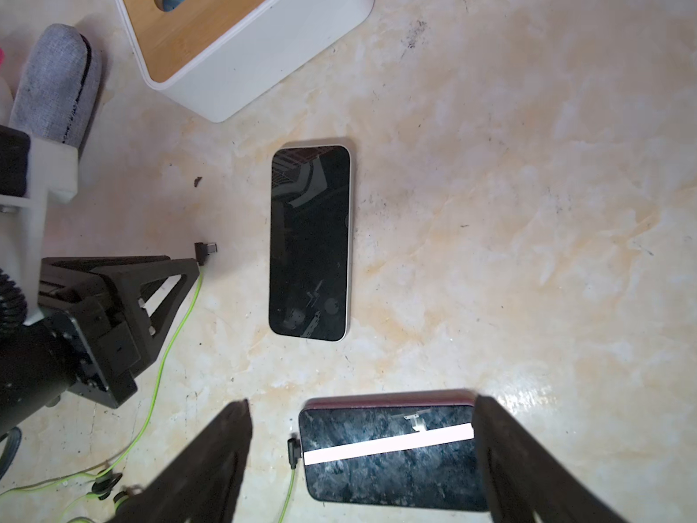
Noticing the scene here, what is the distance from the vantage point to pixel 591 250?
7.83 inches

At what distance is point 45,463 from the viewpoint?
0.348m

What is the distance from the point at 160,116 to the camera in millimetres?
302

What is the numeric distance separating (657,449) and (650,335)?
0.069 m

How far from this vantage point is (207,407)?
11.32 inches

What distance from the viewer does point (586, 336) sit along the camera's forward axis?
200 mm

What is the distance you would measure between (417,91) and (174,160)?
237 mm

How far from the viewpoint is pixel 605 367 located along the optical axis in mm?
196

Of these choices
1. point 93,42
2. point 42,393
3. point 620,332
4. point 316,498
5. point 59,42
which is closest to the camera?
point 42,393

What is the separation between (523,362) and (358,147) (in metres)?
0.198

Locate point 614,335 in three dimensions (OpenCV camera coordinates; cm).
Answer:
(18.0, 4.7, 19.5)

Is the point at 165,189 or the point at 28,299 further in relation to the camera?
the point at 165,189

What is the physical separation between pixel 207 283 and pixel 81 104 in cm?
21.8

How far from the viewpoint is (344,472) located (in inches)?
9.54

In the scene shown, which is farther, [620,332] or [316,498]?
[316,498]

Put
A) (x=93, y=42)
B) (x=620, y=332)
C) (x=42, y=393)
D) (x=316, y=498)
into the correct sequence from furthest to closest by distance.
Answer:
(x=93, y=42)
(x=316, y=498)
(x=620, y=332)
(x=42, y=393)

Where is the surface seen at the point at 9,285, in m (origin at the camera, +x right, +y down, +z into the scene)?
(-0.172, 0.011, 0.157)

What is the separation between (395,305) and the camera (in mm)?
237

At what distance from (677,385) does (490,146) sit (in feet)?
0.626

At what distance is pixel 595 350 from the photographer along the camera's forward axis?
198 mm

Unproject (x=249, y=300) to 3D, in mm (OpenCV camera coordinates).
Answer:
(-89, 33, 274)

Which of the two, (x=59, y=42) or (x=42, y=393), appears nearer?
(x=42, y=393)

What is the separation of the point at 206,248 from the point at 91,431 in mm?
233
